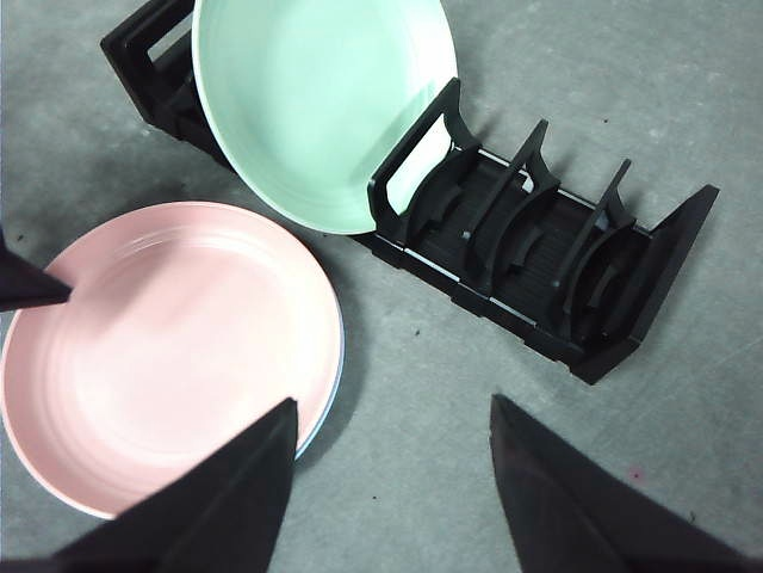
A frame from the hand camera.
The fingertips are 22 centimetres off the table.
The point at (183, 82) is 3 centimetres above the table.
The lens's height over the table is 35 centimetres.
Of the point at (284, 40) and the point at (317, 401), the point at (284, 40) is higher.
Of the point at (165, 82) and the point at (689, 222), the point at (165, 82) is lower.
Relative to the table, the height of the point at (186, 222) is 2 centimetres.
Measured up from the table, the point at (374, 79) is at 6 centimetres.
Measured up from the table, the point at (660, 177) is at 0 centimetres.
